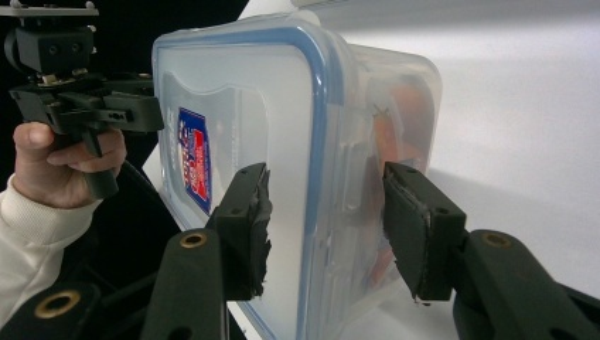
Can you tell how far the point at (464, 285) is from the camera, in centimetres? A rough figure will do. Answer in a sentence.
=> From where the picture was taken, the point at (464, 285) is about 7 cm away.
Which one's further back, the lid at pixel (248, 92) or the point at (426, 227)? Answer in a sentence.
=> Of the lid at pixel (248, 92) and the point at (426, 227), the one sitting further away is the lid at pixel (248, 92).
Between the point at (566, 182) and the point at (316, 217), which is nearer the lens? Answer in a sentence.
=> For the point at (316, 217) versus the point at (566, 182), closer to the camera is the point at (316, 217).
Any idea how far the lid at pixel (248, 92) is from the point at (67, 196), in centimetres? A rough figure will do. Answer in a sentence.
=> A straight line from the lid at pixel (248, 92) to the point at (67, 196) would be 27 cm long.
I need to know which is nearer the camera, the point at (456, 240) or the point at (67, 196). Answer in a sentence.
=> When the point at (456, 240) and the point at (67, 196) are compared by distance to the camera, the closer is the point at (456, 240).
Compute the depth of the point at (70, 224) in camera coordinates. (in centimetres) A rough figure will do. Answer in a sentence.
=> The camera is separated from the point at (70, 224) by 30 cm.
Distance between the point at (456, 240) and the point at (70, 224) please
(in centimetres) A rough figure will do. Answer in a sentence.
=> The real-world distance between the point at (456, 240) and the point at (70, 224) is approximately 36 cm.
